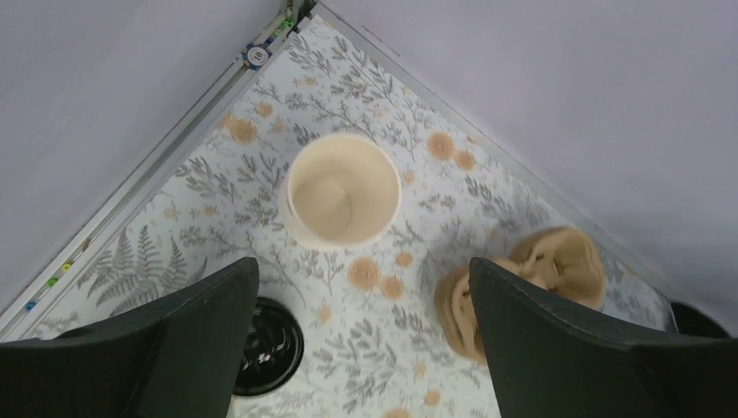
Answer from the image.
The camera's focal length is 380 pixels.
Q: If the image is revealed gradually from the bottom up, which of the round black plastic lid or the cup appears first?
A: the round black plastic lid
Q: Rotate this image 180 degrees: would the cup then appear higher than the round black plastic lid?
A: no
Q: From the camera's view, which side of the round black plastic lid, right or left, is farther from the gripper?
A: left
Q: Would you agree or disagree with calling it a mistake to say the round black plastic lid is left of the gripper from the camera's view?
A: disagree
